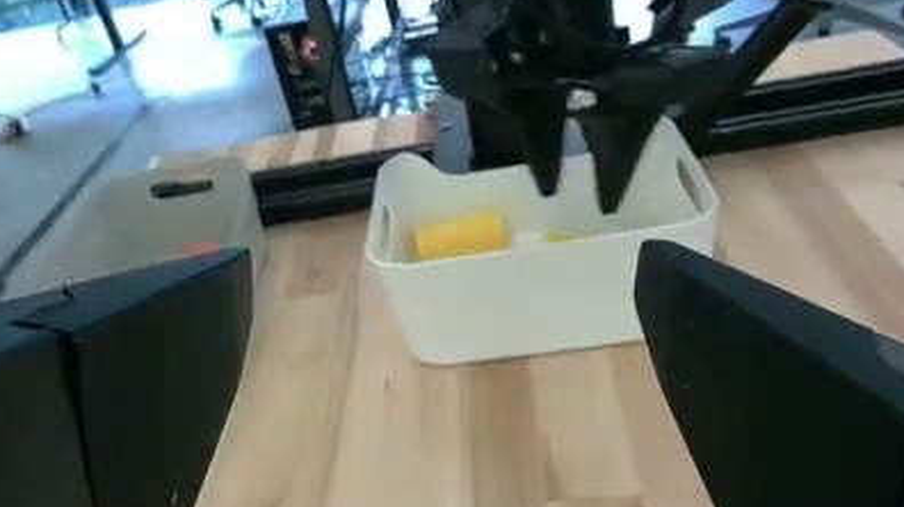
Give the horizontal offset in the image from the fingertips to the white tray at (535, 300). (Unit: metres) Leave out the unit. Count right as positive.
0.081
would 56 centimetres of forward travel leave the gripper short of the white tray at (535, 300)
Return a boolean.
False
